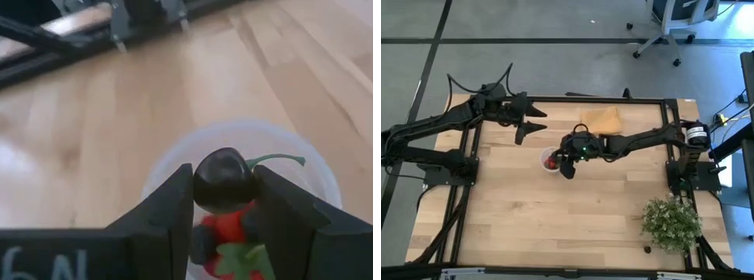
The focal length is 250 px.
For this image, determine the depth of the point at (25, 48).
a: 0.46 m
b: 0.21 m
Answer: a
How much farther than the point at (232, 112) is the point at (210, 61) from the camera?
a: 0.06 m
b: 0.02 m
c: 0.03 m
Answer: a
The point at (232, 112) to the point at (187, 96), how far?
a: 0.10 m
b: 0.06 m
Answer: b
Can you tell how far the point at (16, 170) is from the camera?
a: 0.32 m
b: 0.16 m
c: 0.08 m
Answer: a
